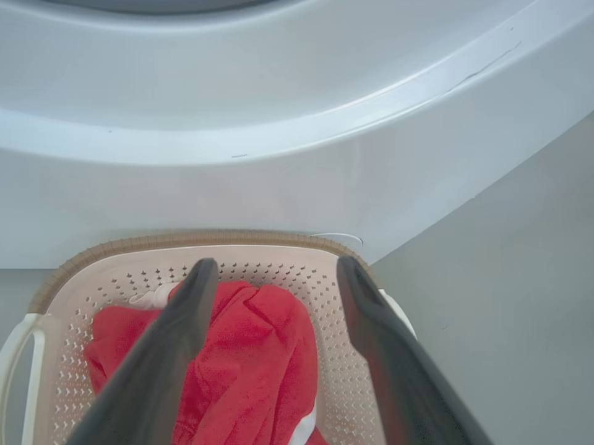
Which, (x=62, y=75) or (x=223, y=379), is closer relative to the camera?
(x=62, y=75)

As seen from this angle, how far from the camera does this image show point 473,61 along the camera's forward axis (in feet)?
0.601

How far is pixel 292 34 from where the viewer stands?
167 mm

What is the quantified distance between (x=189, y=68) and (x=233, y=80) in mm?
26

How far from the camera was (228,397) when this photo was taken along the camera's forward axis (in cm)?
23.0

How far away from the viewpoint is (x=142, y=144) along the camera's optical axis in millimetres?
197

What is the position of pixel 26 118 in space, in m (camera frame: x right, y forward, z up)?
(-0.164, 0.171, 0.064)

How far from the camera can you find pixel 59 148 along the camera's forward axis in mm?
181

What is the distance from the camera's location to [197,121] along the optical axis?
196mm

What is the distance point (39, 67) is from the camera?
0.499 ft

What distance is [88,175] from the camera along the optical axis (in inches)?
7.99

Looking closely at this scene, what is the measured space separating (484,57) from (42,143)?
0.892 feet

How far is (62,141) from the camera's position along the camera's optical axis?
181 millimetres

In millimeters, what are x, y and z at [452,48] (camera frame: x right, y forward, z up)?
(87, 174, 97)

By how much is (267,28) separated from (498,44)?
13.0 centimetres

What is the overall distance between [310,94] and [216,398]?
0.237m

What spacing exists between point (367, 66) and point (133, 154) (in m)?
0.158

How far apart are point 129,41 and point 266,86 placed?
0.077 m

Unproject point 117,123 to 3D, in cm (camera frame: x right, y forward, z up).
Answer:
(-11.5, 18.9, 6.4)

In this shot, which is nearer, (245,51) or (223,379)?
(245,51)
